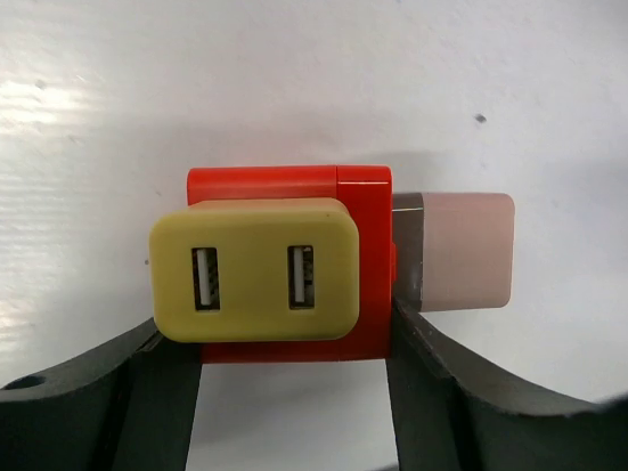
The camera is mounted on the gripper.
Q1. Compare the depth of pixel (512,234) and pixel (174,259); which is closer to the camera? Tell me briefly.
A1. From the camera's viewpoint, the closer of pixel (512,234) and pixel (174,259) is pixel (174,259).

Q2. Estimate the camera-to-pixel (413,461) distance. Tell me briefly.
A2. The distance between the lens and pixel (413,461) is 10.5 cm.

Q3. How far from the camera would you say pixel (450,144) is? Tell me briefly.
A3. The range from the camera to pixel (450,144) is 22.6 cm.

